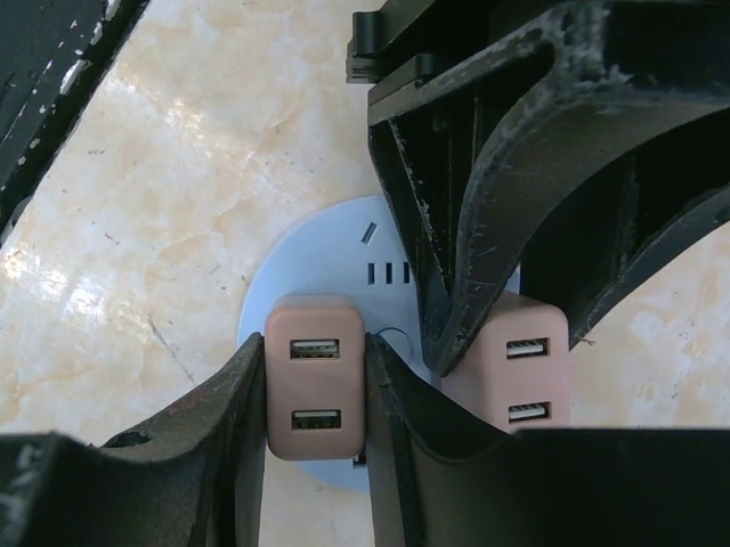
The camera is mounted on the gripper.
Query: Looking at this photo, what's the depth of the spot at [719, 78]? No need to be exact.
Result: 6cm
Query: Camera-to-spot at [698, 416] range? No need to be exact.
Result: 23cm
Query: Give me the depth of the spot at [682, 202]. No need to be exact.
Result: 10cm
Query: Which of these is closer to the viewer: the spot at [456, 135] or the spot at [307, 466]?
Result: the spot at [307, 466]
